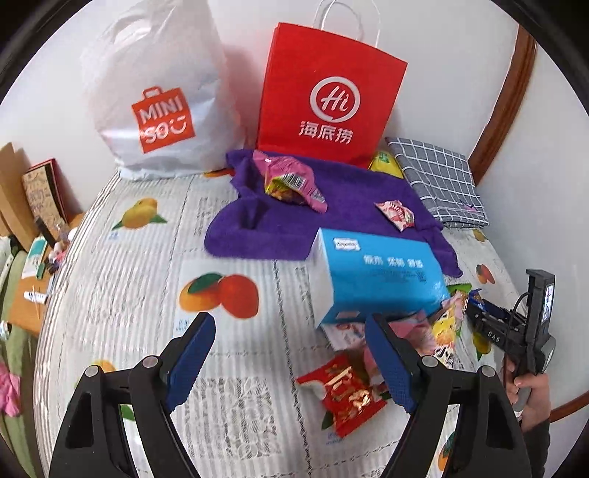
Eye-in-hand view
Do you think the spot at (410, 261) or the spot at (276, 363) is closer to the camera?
the spot at (276, 363)
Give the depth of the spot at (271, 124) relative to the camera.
roughly 12.9 inches
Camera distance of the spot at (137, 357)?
roughly 6.3 inches
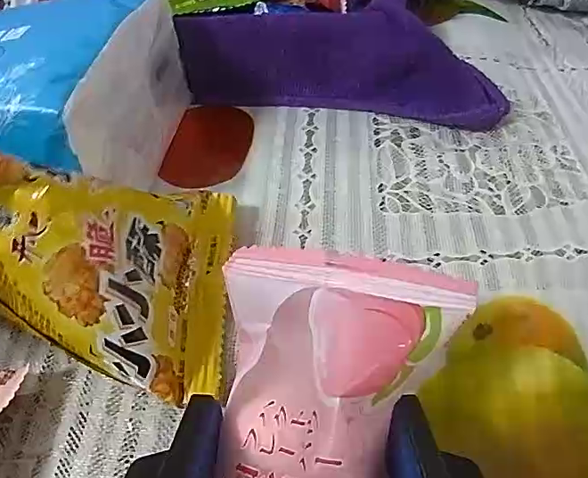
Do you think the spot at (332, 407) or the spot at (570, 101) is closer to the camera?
the spot at (332, 407)
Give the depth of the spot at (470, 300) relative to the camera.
roughly 4.0 inches
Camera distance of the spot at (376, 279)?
roughly 4.1 inches
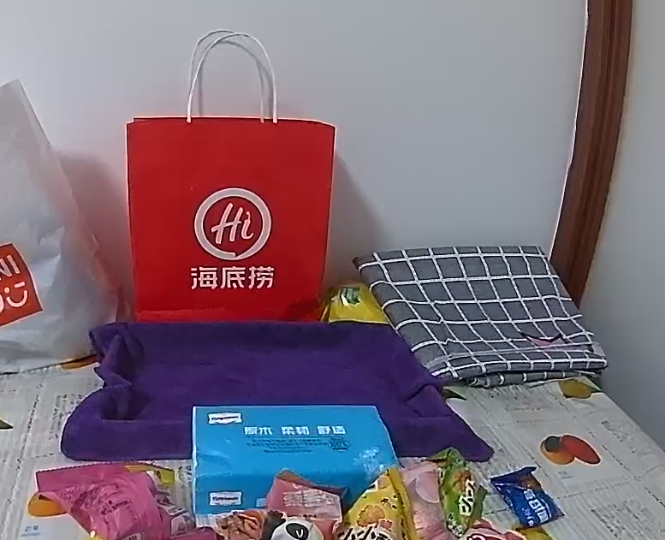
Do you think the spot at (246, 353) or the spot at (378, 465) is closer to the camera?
the spot at (378, 465)
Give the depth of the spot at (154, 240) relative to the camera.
roughly 22.0 inches
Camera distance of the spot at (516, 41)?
roughly 28.6 inches
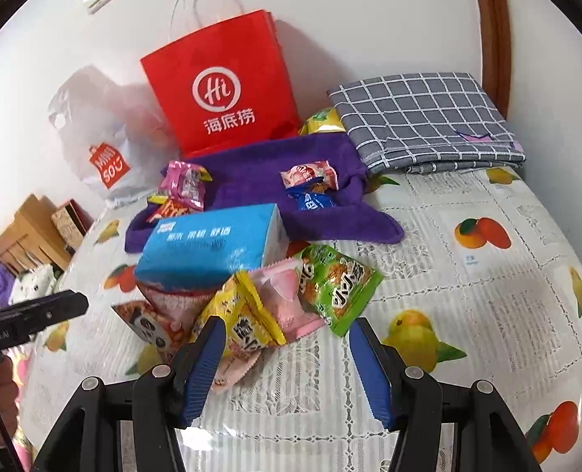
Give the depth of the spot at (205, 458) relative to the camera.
roughly 5.5 inches
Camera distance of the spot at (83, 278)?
roughly 13.7 inches
